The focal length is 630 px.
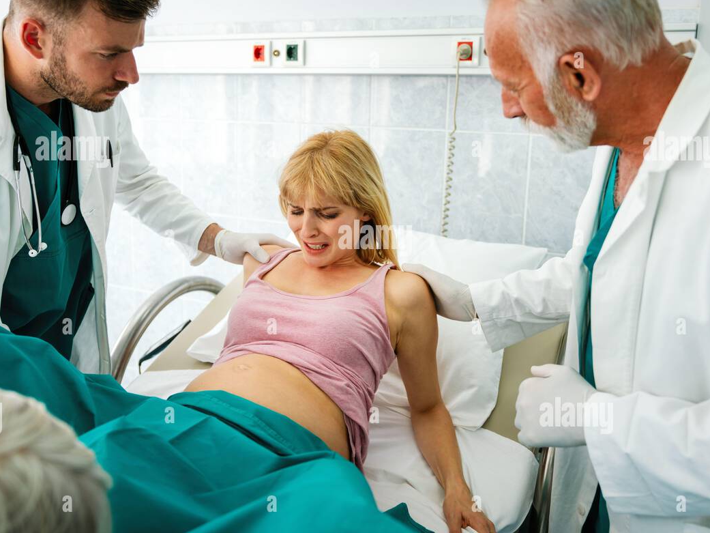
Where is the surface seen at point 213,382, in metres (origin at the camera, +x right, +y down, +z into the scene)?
(-0.33, 0.27, 1.49)

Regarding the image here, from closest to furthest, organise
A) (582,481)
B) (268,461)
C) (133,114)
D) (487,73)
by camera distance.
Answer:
(268,461) → (582,481) → (487,73) → (133,114)

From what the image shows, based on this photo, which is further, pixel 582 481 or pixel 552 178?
pixel 552 178

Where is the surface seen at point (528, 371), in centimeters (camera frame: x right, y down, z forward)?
(52, 32, 186)

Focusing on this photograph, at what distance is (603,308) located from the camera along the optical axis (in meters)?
1.12

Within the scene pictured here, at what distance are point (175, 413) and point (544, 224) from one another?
57.8 inches

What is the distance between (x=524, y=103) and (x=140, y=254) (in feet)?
8.19

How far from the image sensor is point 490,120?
221 centimetres

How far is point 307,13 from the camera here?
246 cm

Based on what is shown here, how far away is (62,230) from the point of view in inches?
70.9

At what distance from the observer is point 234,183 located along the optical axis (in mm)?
2816

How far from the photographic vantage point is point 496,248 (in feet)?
6.87

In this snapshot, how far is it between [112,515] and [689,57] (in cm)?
121

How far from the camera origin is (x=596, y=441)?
1028mm

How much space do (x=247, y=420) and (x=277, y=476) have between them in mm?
249

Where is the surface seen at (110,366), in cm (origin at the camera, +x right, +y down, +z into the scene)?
(-77, 31, 200)

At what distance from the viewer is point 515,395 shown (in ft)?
5.90

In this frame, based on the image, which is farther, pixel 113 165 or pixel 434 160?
pixel 434 160

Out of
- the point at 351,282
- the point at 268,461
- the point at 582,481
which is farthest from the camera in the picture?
the point at 351,282

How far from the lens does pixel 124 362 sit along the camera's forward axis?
1.96 meters

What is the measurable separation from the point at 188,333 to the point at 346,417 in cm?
84

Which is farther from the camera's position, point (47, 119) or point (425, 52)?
point (425, 52)

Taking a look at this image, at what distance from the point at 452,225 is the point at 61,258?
1346mm
